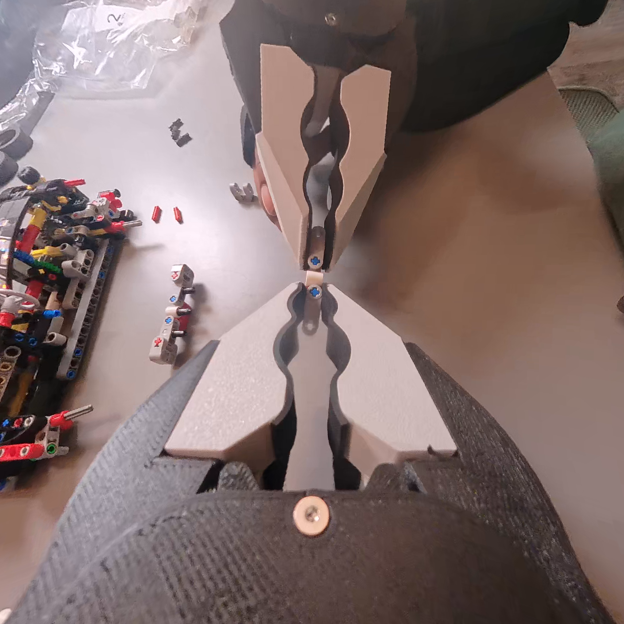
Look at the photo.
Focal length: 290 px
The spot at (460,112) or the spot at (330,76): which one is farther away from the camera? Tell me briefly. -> It's the spot at (460,112).
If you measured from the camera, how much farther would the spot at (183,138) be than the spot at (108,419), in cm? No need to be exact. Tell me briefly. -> Close to 11 centimetres.
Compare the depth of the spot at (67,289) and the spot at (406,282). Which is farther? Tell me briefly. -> The spot at (67,289) is farther.
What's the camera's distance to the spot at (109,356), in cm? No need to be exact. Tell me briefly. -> Its depth is about 21 centimetres.
